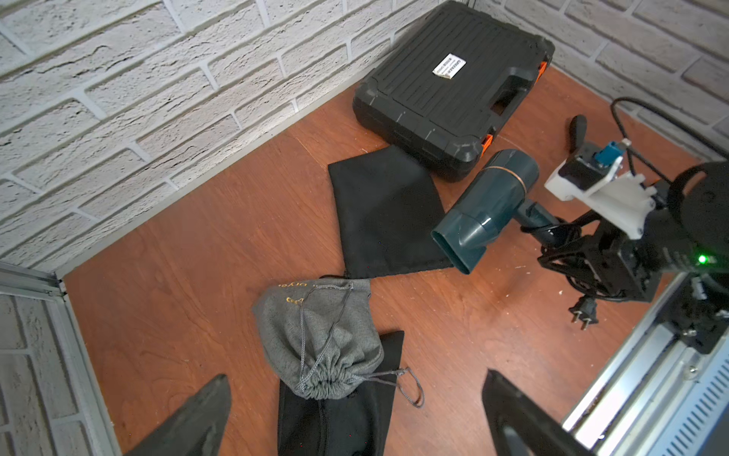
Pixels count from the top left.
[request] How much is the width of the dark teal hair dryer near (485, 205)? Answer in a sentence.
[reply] Side to side, the width of the dark teal hair dryer near (485, 205) is about 2.6 inches.
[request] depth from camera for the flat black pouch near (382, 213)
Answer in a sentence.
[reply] The camera is separated from the flat black pouch near (382, 213) by 19.5 inches.
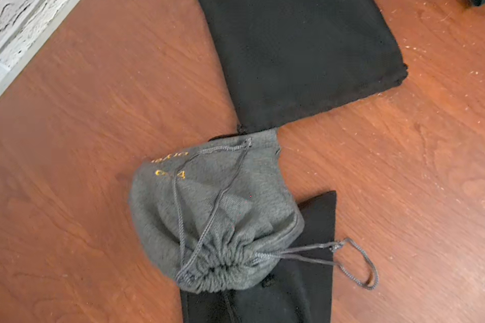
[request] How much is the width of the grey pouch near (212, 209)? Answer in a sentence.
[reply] Side to side, the width of the grey pouch near (212, 209) is about 5.5 inches.
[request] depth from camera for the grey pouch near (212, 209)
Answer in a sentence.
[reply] The camera is separated from the grey pouch near (212, 209) by 10.5 inches.
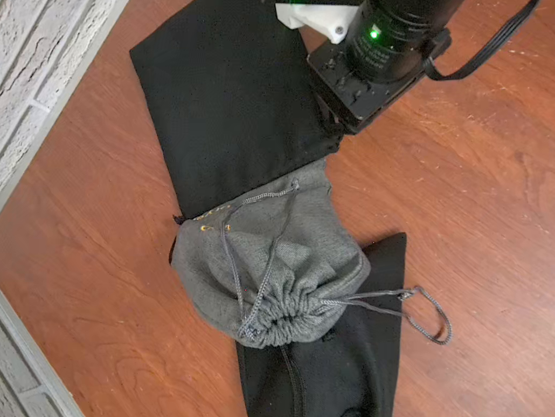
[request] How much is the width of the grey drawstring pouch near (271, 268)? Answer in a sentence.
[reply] Side to side, the width of the grey drawstring pouch near (271, 268) is about 6.8 inches.
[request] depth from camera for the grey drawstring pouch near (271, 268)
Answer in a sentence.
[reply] The camera is separated from the grey drawstring pouch near (271, 268) by 13.1 inches.
